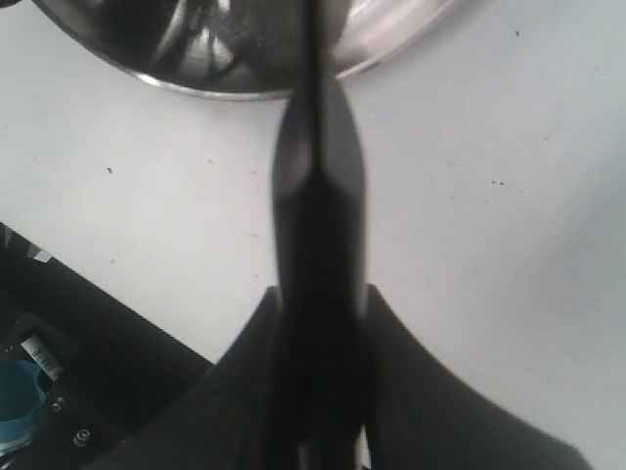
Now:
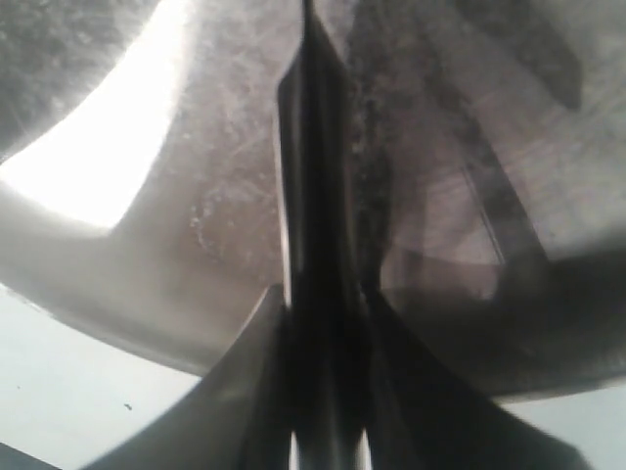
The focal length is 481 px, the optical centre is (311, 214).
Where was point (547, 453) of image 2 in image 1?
on the gripper
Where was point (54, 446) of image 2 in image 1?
[56, 217]
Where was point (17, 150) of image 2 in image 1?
out of view
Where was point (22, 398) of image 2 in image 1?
[46, 168]
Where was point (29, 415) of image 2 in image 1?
[46, 186]
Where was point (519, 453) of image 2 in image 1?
on the gripper
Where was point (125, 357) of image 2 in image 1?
[127, 127]
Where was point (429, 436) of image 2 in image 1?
on the gripper
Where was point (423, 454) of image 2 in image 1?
on the gripper
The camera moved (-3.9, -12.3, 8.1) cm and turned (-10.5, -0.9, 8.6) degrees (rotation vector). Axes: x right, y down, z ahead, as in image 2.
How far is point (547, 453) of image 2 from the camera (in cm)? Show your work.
Same point in image 1: it moves with the camera, so can't triangulate
Depth by eye ~ 5.8 cm
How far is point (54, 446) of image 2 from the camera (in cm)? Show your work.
Same point in image 1: (56, 217)
Lens distortion: small
Corrected for the turn = (56, 217) rotated by (10.5, 0.9, -8.6) degrees = (60, 167)
Shift in y = 167 - 446 = -279 px
Pixels from centre = 167 - 214 = -47 px
Depth = (focal length * move down - pixels from centre * move ahead) / shift = (481 * (-12.3) - (-47) * 8.1) / (-279) = (-5916.3 - (-380.7)) / (-279) = -5535.6 / (-279) = 19.8 cm
